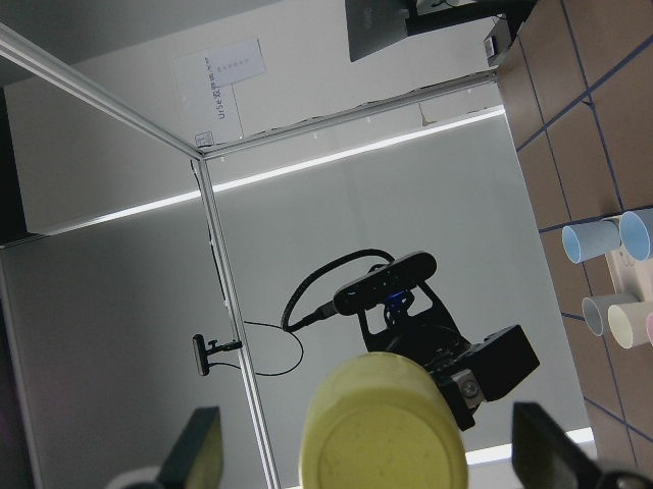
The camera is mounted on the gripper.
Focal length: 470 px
Prompt: Report the depth value at the spot at pixel (447, 129). In metres, please.
Response: 2.36 m

Prompt: Between the spot at pixel (76, 163) and the spot at pixel (146, 391), how far is it? In metres, please.
Response: 1.31 m

Prompt: Give me the depth of the spot at pixel (199, 120). In metres, please.
Response: 2.58 m

Prompt: Quick sanity check: the spot at pixel (157, 316) more than 1 m out from the camera? Yes or no?
Response: yes

Prompt: What's the distance from my viewpoint to the spot at pixel (146, 391)? In metres, please.
Response: 2.51 m

Prompt: Tell me the distance from the viewpoint to the spot at pixel (443, 65). In metres, please.
Response: 2.42 m

